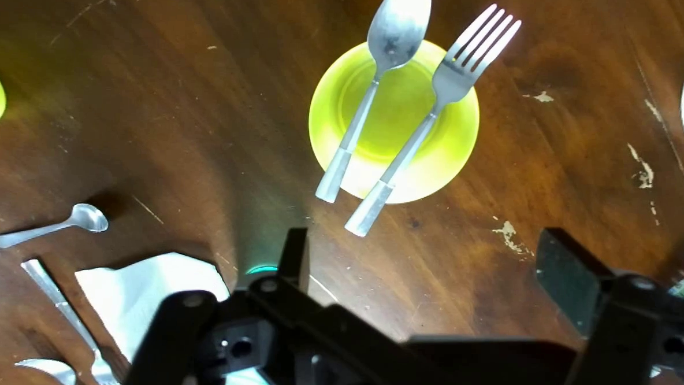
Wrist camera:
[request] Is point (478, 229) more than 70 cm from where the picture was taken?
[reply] no
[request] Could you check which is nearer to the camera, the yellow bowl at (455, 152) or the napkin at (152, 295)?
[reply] yellow bowl
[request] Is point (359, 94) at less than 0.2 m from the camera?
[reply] no
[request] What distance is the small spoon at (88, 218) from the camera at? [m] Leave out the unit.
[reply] 0.39
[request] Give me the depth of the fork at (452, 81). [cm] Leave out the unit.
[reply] 27
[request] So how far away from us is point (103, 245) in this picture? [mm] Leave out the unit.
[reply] 410
